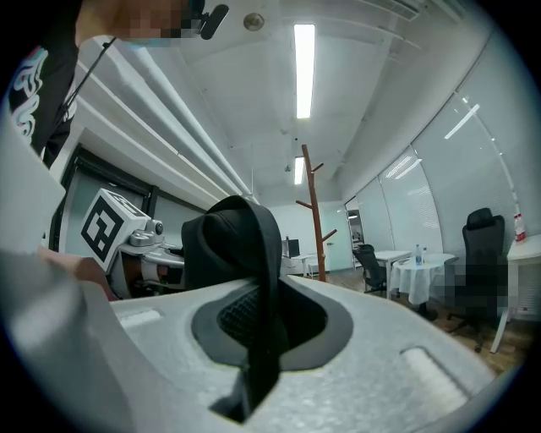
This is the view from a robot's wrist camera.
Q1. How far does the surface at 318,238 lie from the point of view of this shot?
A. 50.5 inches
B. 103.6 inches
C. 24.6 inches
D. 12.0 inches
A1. C.

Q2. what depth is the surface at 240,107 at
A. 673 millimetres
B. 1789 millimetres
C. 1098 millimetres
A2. B.

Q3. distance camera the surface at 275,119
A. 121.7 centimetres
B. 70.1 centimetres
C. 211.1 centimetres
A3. C.

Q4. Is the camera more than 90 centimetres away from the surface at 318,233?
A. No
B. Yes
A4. A.

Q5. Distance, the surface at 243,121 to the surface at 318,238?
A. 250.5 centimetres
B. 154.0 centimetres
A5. A.

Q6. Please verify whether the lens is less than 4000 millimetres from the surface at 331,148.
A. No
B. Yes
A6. B.

